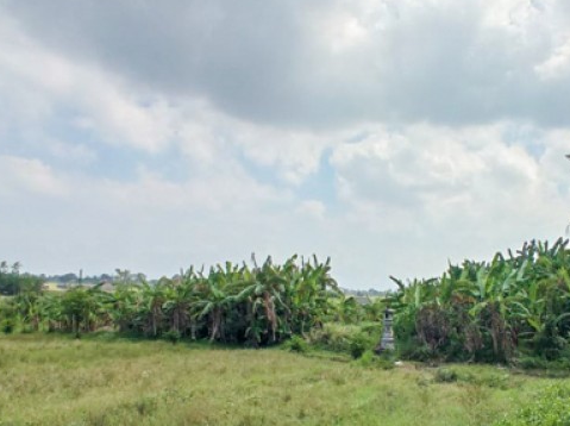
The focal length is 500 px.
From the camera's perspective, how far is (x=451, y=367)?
1159 centimetres

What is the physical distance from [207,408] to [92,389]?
320cm

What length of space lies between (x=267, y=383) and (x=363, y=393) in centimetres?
196

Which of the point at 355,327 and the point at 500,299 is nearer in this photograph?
the point at 500,299

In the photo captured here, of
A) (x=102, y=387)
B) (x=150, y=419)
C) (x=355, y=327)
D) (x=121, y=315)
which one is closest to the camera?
(x=150, y=419)

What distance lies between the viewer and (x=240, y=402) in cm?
760

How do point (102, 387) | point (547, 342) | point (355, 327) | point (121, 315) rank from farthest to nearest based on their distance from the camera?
1. point (121, 315)
2. point (355, 327)
3. point (547, 342)
4. point (102, 387)

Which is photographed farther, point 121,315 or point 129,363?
point 121,315

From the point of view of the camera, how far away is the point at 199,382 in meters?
9.61

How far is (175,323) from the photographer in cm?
1869

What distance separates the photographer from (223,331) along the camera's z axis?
18.1 m

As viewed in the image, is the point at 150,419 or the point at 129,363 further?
the point at 129,363

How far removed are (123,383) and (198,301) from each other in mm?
8444

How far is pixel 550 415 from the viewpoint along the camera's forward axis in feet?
14.7

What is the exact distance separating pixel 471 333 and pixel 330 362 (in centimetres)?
400

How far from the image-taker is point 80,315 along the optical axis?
21.2 m

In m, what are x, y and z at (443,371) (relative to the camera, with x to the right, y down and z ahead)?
(3.55, 3.55, 10.44)

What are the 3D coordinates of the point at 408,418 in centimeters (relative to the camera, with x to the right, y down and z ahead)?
(170, 279, 638)

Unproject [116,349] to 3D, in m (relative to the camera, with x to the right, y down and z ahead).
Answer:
(-4.75, 4.07, 15.42)

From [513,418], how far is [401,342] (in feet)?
33.1

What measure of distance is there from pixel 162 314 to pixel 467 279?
1111 centimetres

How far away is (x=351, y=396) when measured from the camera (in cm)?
805

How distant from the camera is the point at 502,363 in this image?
12396mm
